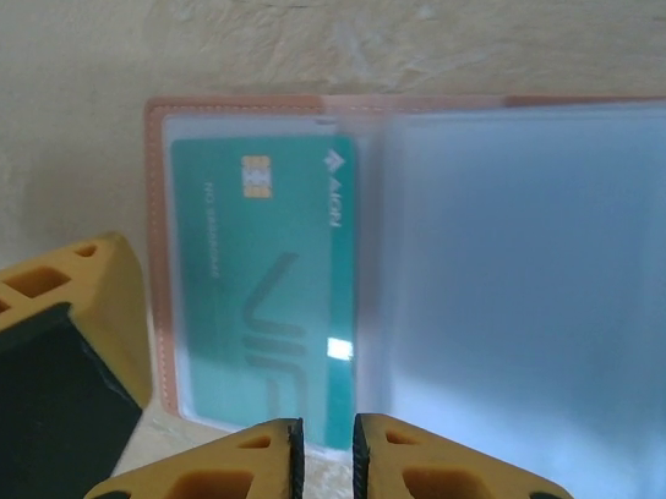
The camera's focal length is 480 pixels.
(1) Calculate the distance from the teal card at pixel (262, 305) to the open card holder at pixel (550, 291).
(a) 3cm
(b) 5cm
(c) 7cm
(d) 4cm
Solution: c
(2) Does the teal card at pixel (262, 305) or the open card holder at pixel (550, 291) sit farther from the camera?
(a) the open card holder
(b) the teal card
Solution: b
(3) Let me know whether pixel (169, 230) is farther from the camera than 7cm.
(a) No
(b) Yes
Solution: b
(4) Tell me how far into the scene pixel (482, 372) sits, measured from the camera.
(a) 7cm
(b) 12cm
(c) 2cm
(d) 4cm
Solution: b
